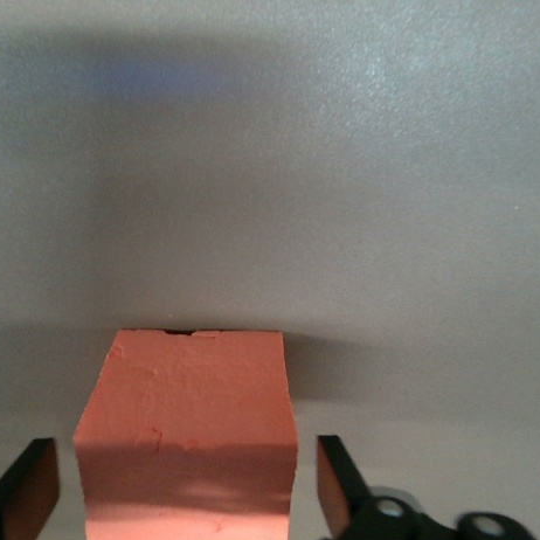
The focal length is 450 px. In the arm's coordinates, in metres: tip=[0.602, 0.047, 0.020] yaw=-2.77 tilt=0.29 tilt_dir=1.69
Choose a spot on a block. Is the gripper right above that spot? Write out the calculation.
Block: pixel (187, 443)
Going straight down, the gripper lands at: (188, 446)
Offset right in the picture ≈ 0.005 m
Offset up in the picture ≈ 0.028 m
Picture right, in the arm's axes = (cos(yaw), sin(yaw)) = (cos(-2.77), sin(-2.77)) = (-0.932, -0.363)
Picture up, in the arm's axes = (-sin(yaw), cos(yaw)) = (0.363, -0.932)
Move = offset right × picture right + offset up × picture up = 0.005 × (-0.932, -0.363) + 0.028 × (0.363, -0.932) = (0.006, -0.028) m
Target = tip + move = (0.602, 0.047) + (0.006, -0.028) = (0.608, 0.019) m
Distance to move = √(0.006² + (-0.028)²) = 0.029 m
Lined up (within 0.02 m)? 0.029 ≥ 0.02, so no
